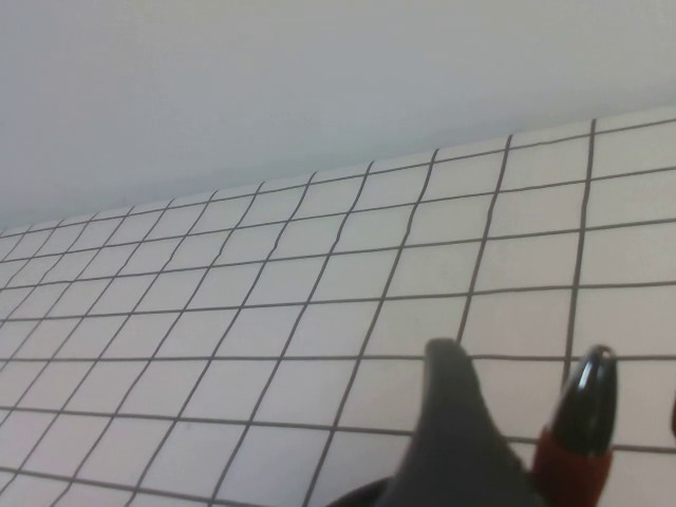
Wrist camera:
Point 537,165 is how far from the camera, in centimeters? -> 37.8
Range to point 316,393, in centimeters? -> 30.9
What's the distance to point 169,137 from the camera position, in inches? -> 19.8
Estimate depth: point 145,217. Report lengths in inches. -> 21.6
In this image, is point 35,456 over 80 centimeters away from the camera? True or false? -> false
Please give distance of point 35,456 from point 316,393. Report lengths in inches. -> 6.9
